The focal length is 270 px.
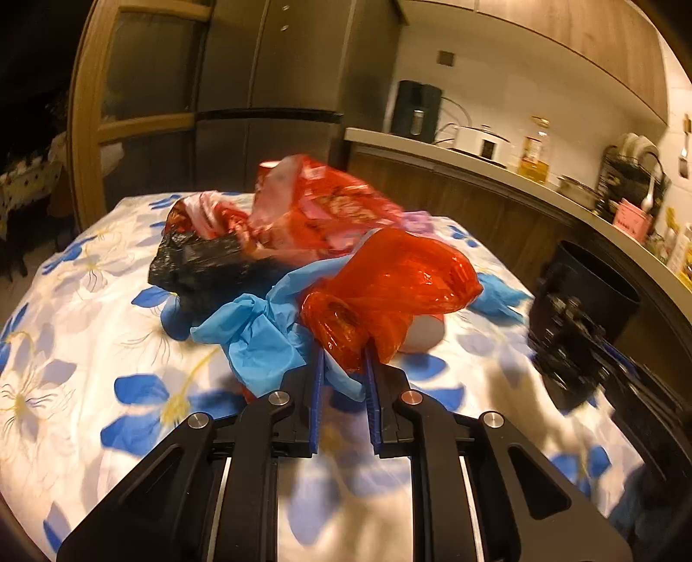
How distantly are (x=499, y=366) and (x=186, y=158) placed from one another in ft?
4.754

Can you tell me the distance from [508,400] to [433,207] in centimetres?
84.1

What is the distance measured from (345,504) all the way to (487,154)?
3.931ft

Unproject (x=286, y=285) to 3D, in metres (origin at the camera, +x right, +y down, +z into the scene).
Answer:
(-0.027, 0.001, 0.126)

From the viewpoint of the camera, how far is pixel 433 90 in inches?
37.16

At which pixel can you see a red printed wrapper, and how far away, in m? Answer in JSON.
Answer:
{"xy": [320, 208], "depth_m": 0.224}

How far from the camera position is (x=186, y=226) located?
0.229m

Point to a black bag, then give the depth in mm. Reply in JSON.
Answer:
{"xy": [203, 264], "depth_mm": 145}

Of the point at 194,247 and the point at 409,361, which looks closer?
the point at 194,247

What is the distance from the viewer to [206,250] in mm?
149

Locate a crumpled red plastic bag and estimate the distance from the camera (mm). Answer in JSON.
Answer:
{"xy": [398, 285], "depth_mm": 112}

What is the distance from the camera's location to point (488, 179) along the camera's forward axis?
0.782m

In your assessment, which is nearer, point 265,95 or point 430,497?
point 430,497

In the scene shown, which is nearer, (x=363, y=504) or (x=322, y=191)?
(x=363, y=504)

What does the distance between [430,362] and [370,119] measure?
117.5cm

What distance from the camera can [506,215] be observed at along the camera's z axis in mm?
812

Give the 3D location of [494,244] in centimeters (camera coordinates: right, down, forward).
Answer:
(55.7, -14.3, 87.8)

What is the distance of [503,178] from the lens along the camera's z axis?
744mm

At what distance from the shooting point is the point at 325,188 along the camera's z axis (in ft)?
0.725

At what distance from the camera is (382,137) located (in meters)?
0.835
